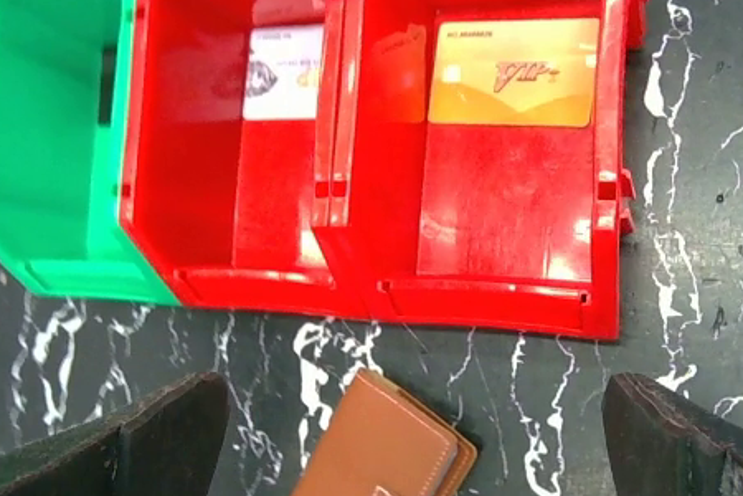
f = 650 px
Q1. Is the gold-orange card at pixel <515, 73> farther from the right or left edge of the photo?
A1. left

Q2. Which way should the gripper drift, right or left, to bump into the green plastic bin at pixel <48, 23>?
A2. left

